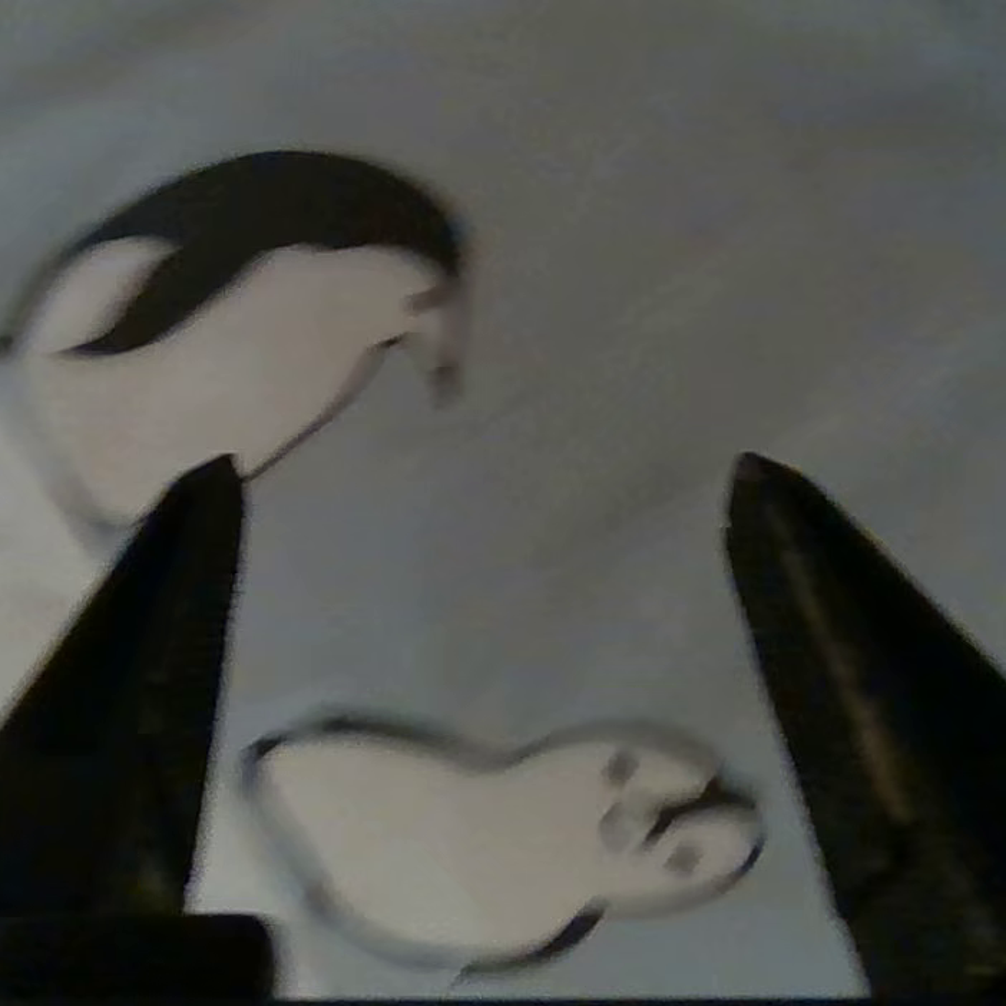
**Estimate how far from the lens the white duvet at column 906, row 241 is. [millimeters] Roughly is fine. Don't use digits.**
one hundred forty-three millimetres

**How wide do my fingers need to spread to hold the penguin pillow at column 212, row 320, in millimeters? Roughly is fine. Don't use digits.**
fifty-four millimetres

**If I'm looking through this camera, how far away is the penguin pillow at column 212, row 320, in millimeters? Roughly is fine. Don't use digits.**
one hundred eighty millimetres

